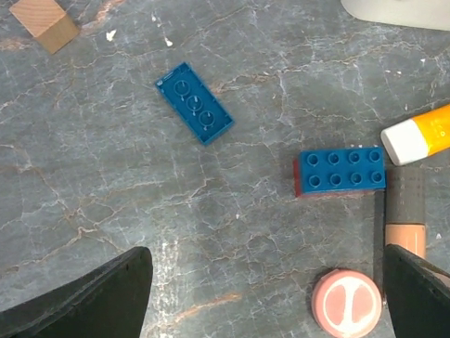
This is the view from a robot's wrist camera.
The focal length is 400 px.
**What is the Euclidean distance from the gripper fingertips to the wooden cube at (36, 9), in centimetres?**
Approx. 28 cm

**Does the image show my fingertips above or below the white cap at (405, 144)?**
Below

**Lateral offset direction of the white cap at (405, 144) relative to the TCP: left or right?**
Right

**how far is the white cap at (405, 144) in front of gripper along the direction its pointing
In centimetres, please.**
Approx. 17 cm

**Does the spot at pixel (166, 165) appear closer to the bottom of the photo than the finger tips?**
No

